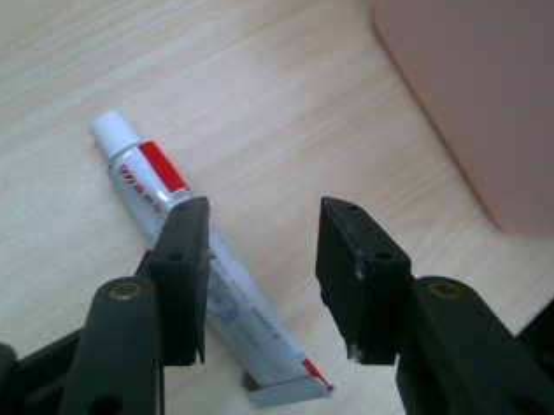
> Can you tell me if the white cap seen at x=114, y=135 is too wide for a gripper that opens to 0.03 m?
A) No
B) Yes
A
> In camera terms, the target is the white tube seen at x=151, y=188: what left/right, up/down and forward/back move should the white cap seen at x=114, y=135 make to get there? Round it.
right: 0.01 m, down: 0.02 m and back: 0.00 m
